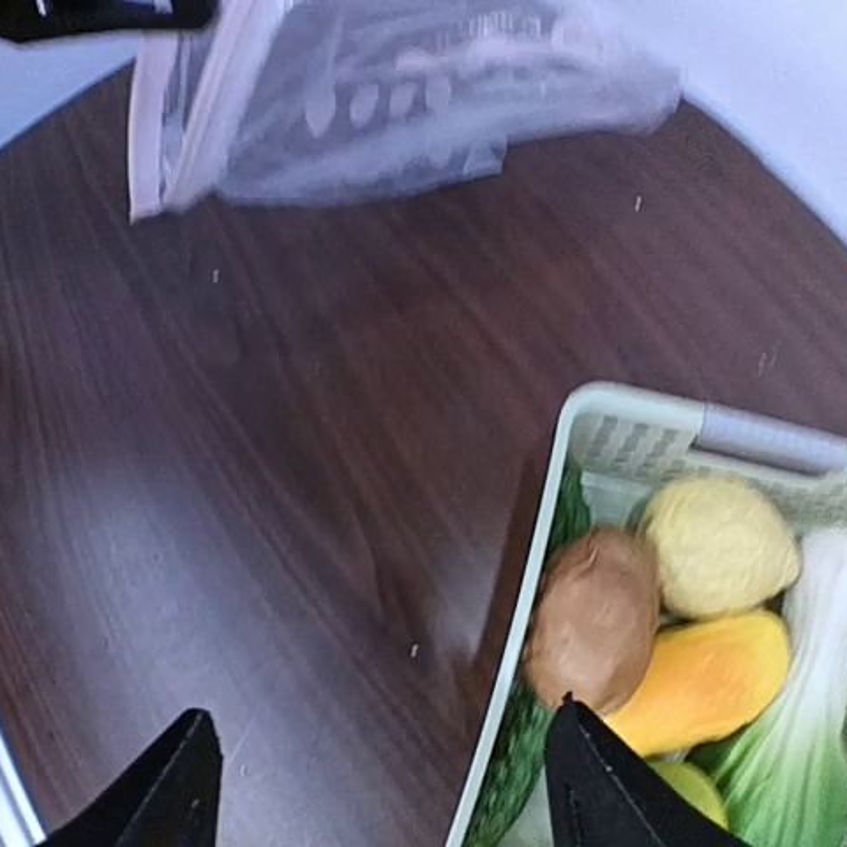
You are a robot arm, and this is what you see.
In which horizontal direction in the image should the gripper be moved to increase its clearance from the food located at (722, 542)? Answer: Left
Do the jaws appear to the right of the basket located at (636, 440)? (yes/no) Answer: No
